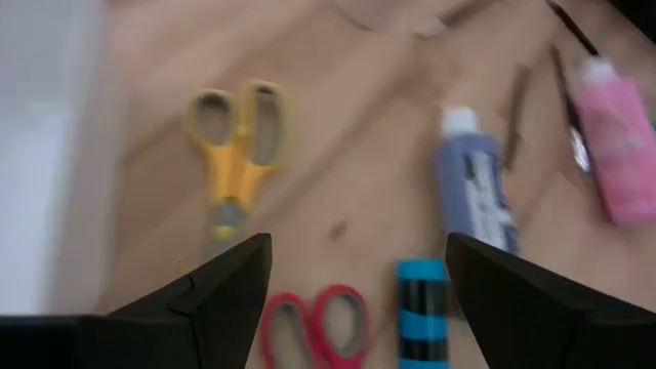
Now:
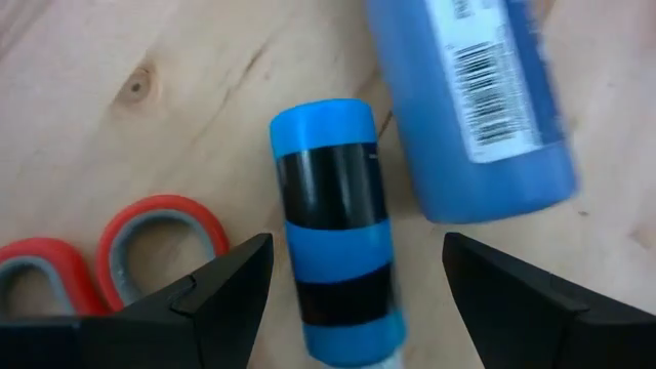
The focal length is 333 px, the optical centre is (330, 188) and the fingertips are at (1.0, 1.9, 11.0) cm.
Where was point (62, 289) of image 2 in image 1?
[301, 319]
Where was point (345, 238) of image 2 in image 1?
[425, 319]
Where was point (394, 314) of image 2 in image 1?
[442, 361]
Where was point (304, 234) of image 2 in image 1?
[408, 314]
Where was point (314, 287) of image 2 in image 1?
[409, 340]
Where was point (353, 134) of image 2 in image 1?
[434, 276]
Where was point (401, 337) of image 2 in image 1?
out of view
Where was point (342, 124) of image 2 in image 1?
[430, 271]
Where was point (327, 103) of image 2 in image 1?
[425, 260]
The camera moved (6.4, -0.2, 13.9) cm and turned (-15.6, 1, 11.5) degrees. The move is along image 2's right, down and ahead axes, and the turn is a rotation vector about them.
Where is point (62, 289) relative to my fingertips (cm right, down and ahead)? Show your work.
Same point in image 1: (301, 319)
Lens distortion: small
With the camera's turn undone = (301, 319) rotated by (15.6, -1, -11.5) degrees = (314, 226)
Disparity in x = 314 - 62 = 252 px
Pixels from centre = 314 - 330 = -16 px
Depth = (focal length × move right - pixels from centre × move ahead) / disparity = (333 × 6.4 - (-16) × 13.9) / 252 = (2131.2 - (-222.4)) / 252 = 2353.6 / 252 = 9.3 cm
Right of the camera = (x - centre x) × depth / focal length = (62 - 330) × 9.3 / 333 = -7.5 cm
Down from the camera = (y - centre y) × depth / focal length = (289 - 188) × 9.3 / 333 = 2.8 cm
From the fingertips = (right, down, depth) - fingertips = (-7.5, 2.8, 9.3) - (1.0, 1.9, 11.0) = (-8.5, 0.9, -1.7) cm
Between the fingers? no
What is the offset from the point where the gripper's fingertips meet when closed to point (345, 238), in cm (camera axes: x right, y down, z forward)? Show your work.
Same point in image 1: (425, 319)
Lens distortion: small
With the camera's turn undone = (425, 319) rotated by (15.6, -1, -11.5) degrees = (427, 203)
Disparity in x = 427 - 345 = 82 px
Pixels from centre = 427 - 330 = 97 px
Depth = (focal length × move right - pixels from centre × move ahead) / disparity = (333 × 6.4 - 97 × 13.9) / 82 = (2131.2 - 1348.3) / 82 = 782.9 / 82 = 9.5 cm
Right of the camera = (x - centre x) × depth / focal length = (345 - 330) × 9.5 / 333 = 0.4 cm
Down from the camera = (y - centre y) × depth / focal length = (238 - 188) × 9.5 / 333 = 1.4 cm
From the fingertips = (right, down, depth) - fingertips = (0.4, 1.4, 9.5) - (1.0, 1.9, 11.0) = (-0.6, -0.5, -1.5) cm
Between the fingers? yes
